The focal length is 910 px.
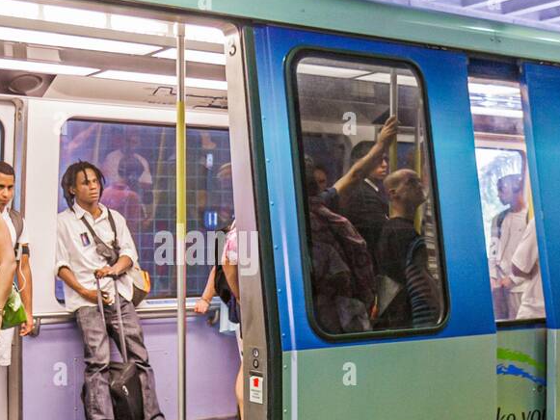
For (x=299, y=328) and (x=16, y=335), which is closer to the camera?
(x=299, y=328)

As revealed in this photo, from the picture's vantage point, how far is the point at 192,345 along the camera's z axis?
727cm

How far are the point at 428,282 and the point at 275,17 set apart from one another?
4.69 ft

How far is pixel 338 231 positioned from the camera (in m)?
4.13

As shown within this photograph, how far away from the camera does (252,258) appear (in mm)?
3891

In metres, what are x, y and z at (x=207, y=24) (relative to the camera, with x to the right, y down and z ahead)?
(-0.31, -0.79, 3.95)

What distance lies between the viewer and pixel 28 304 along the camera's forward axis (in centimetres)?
633

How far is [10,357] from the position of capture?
632 centimetres

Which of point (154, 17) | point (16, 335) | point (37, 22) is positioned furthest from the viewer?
point (16, 335)

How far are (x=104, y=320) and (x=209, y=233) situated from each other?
63.8 inches

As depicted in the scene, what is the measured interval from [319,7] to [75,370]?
3.66 metres

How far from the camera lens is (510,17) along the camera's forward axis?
11798 millimetres

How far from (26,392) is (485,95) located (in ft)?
12.4

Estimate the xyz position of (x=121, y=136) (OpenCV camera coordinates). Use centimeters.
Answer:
(-126, -58, 725)

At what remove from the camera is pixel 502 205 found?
5.06 meters

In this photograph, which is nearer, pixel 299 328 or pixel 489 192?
pixel 299 328

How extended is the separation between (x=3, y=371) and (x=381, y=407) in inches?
134

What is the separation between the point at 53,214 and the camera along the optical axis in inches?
264

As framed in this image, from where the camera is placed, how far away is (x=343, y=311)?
4.07 metres

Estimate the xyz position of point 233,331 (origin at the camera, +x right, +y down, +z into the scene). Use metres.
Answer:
(-0.38, 1.00, 7.41)

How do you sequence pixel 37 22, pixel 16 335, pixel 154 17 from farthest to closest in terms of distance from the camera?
pixel 16 335, pixel 37 22, pixel 154 17

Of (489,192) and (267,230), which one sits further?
(489,192)

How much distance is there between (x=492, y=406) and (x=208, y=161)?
13.2 feet
